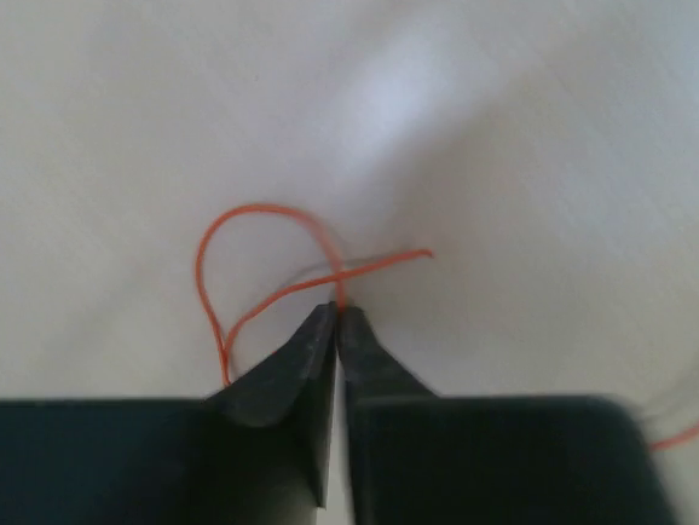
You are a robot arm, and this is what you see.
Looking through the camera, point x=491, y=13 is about 11.1cm away.
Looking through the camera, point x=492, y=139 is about 12.1cm away.
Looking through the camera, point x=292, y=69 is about 12.8cm away.
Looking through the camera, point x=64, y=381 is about 20.2cm away.
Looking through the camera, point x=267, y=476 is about 5.4cm away.
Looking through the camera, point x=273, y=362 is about 9.7cm away.
